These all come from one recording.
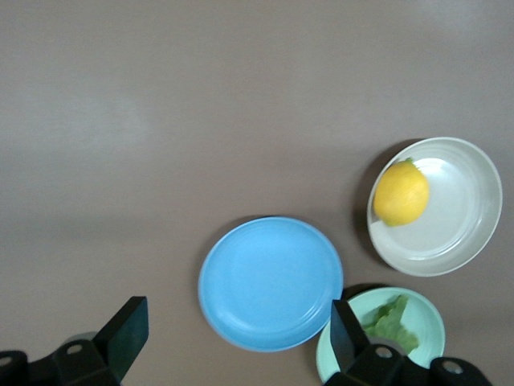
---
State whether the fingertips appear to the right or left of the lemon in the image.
left
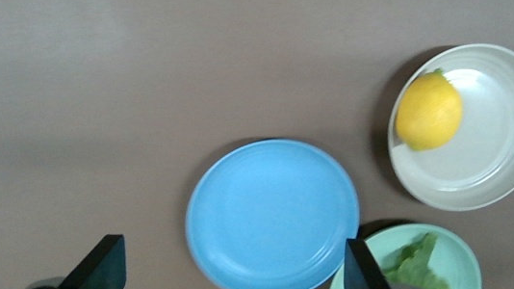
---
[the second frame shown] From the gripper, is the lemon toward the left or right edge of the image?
right
